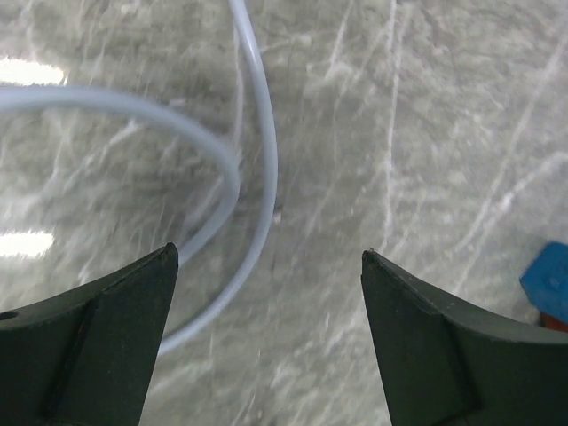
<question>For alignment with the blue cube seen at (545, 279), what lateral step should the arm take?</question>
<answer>right by 27.4 cm</answer>
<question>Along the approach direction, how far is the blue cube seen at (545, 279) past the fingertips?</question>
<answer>9.6 cm</answer>
